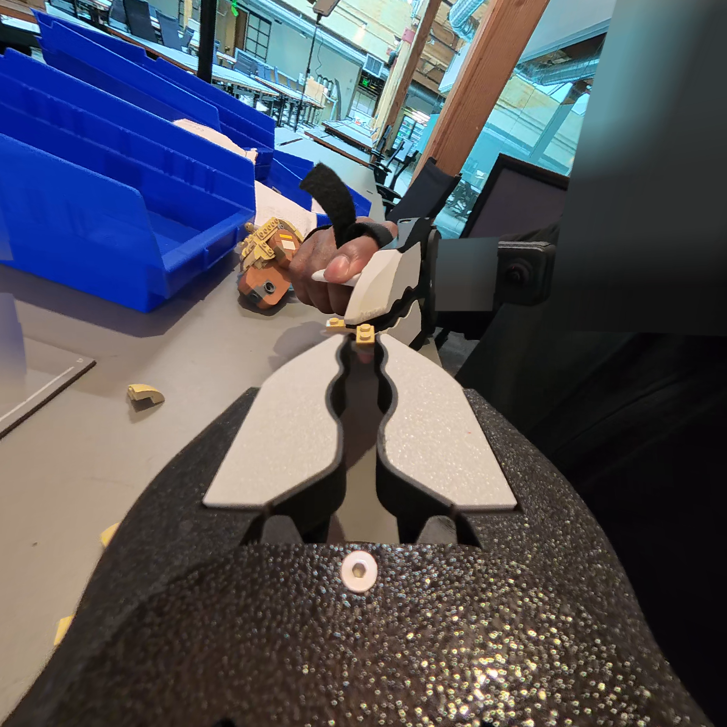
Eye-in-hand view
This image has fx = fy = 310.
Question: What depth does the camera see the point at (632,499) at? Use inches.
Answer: 6.7 inches

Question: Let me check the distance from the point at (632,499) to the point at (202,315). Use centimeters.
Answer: 33.8 centimeters

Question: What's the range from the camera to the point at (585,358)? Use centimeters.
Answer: 22.8 centimeters

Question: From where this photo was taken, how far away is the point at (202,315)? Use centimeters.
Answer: 27.9 centimeters

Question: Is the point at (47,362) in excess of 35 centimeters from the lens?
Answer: no

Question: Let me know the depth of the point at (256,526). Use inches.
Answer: 2.4 inches

